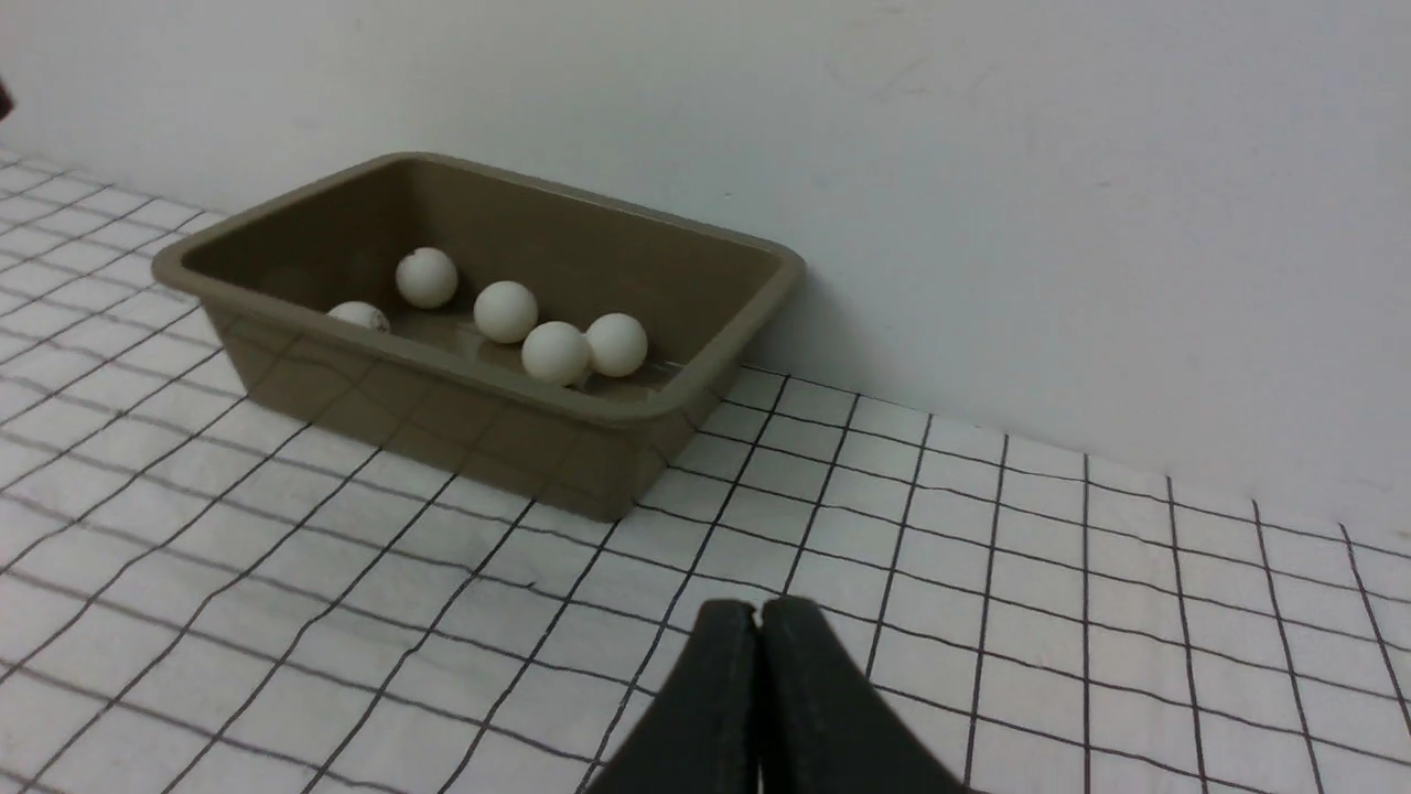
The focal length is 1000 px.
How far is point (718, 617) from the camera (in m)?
0.109
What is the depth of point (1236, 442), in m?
0.580
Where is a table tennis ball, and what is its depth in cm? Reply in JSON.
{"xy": [507, 310], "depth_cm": 64.0}
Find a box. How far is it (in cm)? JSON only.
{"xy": [423, 389], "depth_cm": 49.5}
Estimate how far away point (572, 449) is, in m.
0.485
